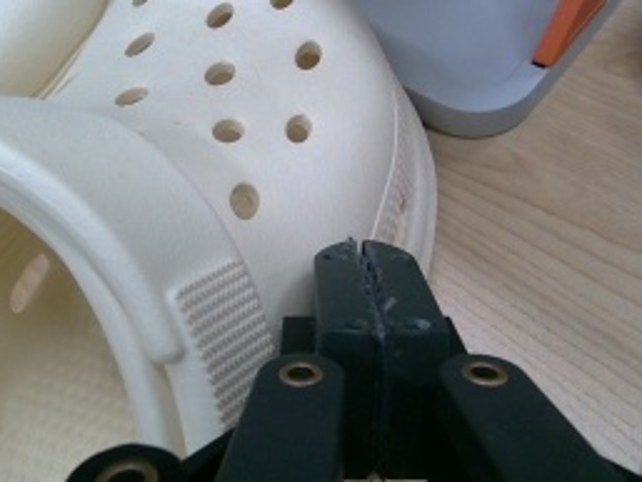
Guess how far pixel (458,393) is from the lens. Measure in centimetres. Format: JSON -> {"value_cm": 6.7}
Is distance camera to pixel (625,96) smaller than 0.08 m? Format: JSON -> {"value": false}
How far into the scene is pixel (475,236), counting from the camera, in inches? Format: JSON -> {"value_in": 6.7}
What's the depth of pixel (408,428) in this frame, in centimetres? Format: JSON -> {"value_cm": 7.7}
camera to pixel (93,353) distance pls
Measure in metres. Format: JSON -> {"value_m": 0.163}
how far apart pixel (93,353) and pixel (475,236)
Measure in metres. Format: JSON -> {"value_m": 0.123}
